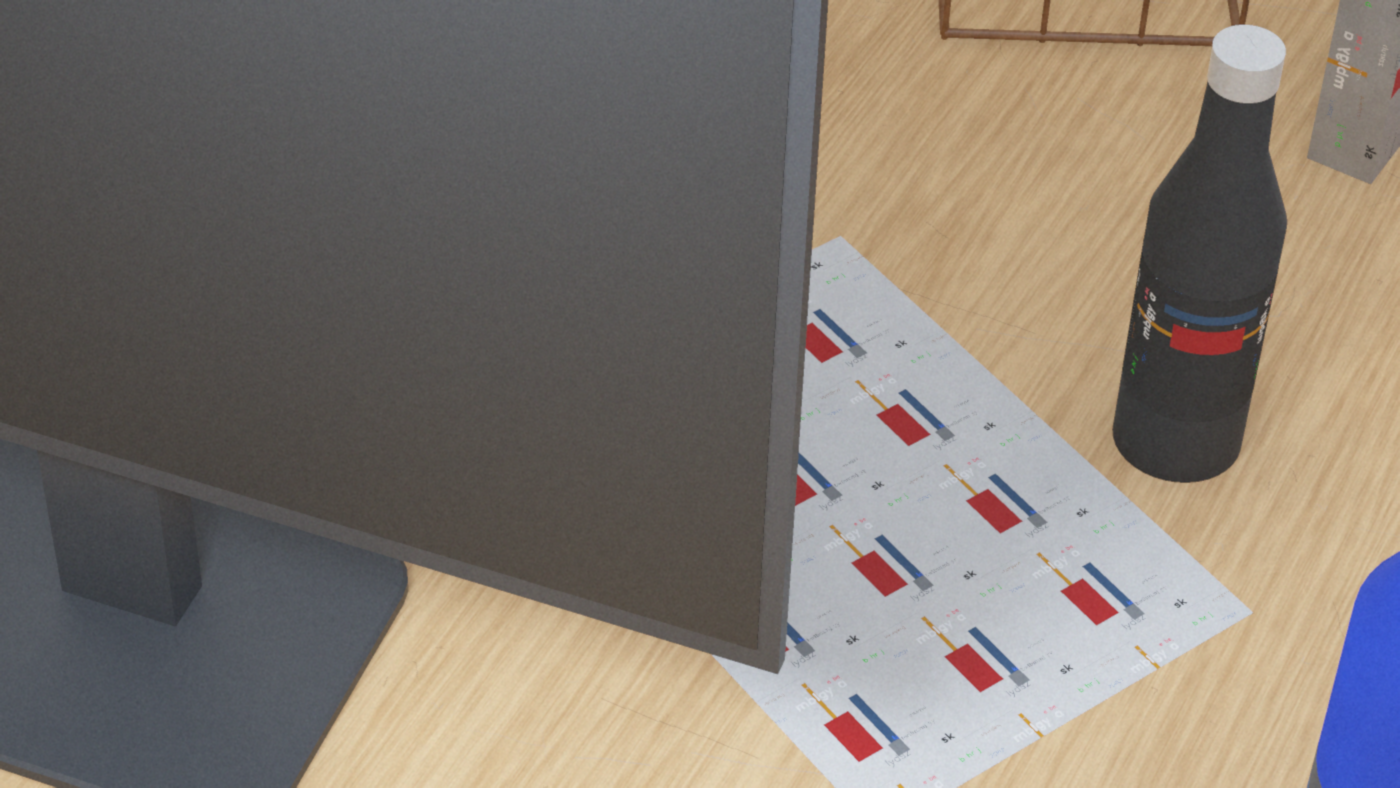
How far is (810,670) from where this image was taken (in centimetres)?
138.8

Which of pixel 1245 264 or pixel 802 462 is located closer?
pixel 1245 264

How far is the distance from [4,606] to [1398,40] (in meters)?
0.709

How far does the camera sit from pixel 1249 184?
1.359 m

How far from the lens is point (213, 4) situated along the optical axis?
1105mm

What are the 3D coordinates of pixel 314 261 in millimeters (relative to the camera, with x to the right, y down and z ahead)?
(-141, -48, 1176)

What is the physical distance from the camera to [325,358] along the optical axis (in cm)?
121.1

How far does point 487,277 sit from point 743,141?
13.3 cm

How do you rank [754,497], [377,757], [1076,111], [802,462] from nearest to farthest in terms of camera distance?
[754,497] → [377,757] → [802,462] → [1076,111]

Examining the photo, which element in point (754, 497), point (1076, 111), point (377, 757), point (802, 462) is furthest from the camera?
point (1076, 111)

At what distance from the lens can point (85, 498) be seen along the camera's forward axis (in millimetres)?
1344

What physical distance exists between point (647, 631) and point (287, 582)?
21.9 cm

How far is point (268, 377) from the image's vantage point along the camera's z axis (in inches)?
48.47

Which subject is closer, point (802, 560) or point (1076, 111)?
point (802, 560)

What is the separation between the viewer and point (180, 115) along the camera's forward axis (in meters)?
1.149

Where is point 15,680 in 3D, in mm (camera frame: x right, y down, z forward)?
(-289, 121, 1361)

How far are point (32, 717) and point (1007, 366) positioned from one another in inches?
19.01

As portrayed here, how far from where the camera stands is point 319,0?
3.562 ft

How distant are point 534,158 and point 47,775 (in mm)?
393

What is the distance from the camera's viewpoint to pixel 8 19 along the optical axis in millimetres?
1147

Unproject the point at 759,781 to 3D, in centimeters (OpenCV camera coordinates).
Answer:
(2.5, 16.2, 134.5)

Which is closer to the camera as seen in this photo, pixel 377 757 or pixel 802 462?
pixel 377 757

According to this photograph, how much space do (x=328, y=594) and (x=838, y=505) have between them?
234mm
